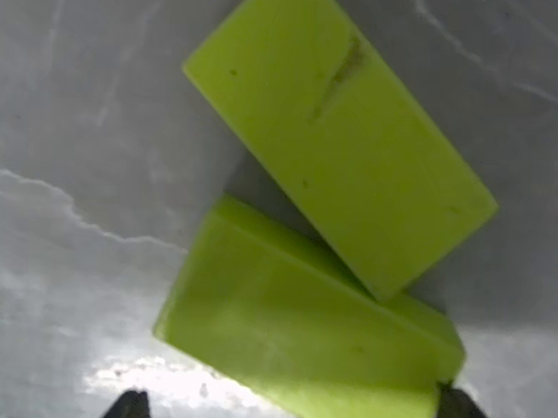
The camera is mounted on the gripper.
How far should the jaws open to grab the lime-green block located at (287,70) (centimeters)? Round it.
about 3 centimeters
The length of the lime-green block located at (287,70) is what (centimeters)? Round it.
about 6 centimeters
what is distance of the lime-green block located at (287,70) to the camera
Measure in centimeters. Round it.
about 9 centimeters
